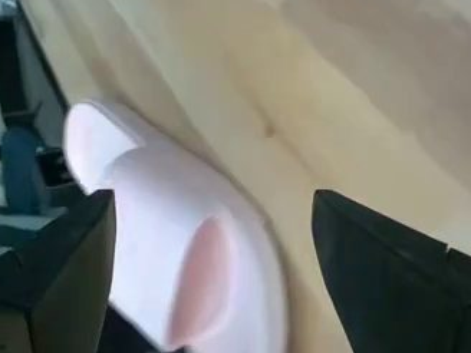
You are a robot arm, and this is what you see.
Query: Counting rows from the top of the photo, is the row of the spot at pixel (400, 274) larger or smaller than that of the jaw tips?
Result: Larger.
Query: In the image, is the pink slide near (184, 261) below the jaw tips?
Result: Yes.
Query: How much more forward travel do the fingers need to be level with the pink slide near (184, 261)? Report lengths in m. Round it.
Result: About 0.11m.
